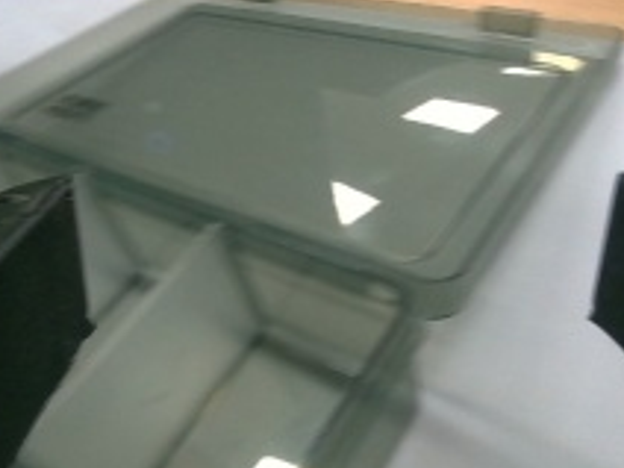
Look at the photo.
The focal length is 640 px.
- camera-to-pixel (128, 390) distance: 13.3 cm
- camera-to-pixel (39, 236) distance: 8.2 cm
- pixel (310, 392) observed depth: 15.6 cm
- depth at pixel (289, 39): 26.8 cm
